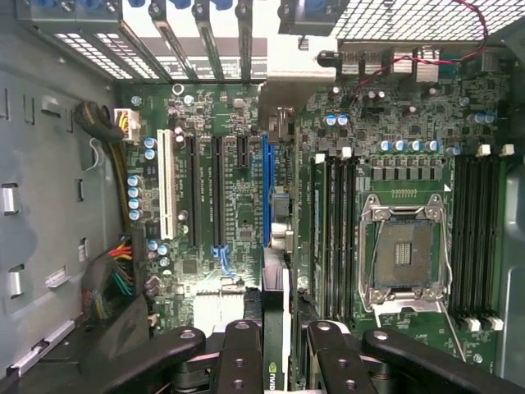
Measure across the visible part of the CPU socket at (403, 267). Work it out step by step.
Real size ≈ 8.7 cm
Opposite edges: (403, 205), (403, 308)
Size in pixels = 308 - 205 = 103 px
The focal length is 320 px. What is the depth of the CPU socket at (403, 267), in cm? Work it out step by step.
Distance from the camera = focal length · real size / size in pixels = 320 · 8.7 / 103 = 27.0 cm
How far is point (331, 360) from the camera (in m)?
0.084
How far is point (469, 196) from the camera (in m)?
0.272
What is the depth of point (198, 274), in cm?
27.2
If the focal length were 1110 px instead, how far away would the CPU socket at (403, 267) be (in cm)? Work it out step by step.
Distance from the camera = focal length · real size / size in pixels = 1110 · 8.7 / 103 = 93.8 cm
